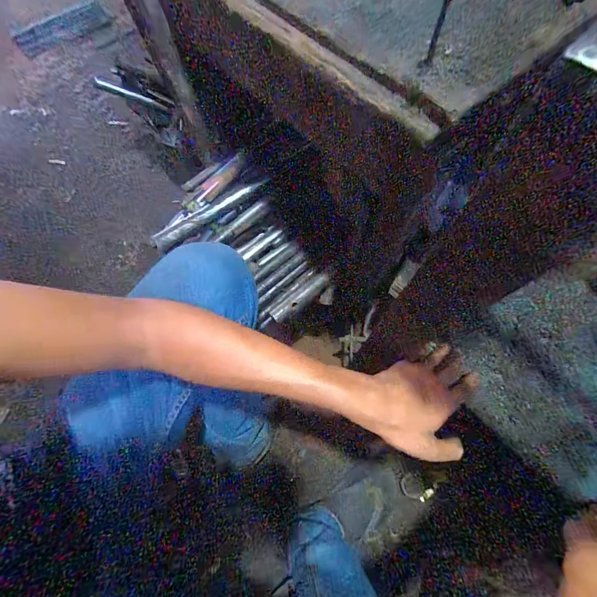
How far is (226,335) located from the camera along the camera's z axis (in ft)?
1.03

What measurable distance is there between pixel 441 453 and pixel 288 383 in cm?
17.0

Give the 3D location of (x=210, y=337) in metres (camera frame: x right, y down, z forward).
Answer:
(-0.085, 0.038, 0.308)

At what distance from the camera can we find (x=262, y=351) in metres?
0.32

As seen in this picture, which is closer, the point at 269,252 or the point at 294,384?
the point at 294,384

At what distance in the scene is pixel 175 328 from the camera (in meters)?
0.30

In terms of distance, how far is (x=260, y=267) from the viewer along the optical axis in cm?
56.5

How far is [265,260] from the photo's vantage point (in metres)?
0.57

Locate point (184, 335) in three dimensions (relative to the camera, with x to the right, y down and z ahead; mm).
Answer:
(-108, 35, 299)

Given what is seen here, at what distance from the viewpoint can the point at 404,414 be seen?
0.32 m

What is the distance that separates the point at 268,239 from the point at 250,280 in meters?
0.19

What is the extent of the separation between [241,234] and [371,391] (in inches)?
15.11

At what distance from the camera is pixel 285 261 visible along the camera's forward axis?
55.6cm

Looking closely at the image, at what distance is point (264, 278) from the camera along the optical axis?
1.790ft

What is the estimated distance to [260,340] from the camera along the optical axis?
0.33 metres

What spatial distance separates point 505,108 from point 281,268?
14.35 inches

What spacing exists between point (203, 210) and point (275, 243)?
135 millimetres

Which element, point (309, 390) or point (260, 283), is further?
point (260, 283)

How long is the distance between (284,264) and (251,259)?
0.221ft

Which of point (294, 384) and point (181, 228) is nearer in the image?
point (294, 384)

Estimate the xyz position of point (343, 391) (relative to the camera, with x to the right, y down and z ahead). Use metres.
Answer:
(0.043, 0.089, 0.305)
